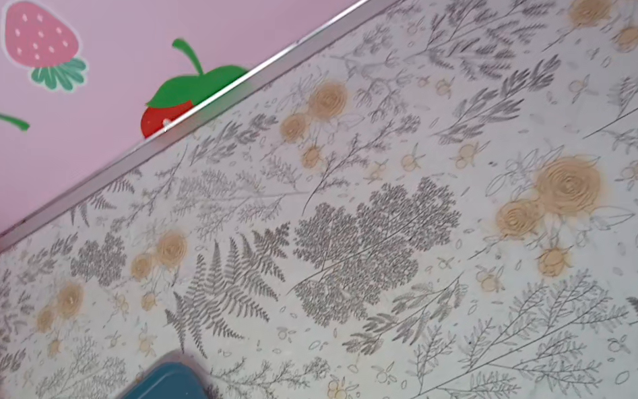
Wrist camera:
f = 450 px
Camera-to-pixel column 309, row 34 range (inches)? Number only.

18.6

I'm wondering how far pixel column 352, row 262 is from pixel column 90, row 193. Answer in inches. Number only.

13.8

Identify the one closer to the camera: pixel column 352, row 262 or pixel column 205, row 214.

pixel column 352, row 262

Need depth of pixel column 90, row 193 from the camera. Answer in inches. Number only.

21.5

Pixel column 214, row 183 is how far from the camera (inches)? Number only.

19.3

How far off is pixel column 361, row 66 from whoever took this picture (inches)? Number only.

18.9

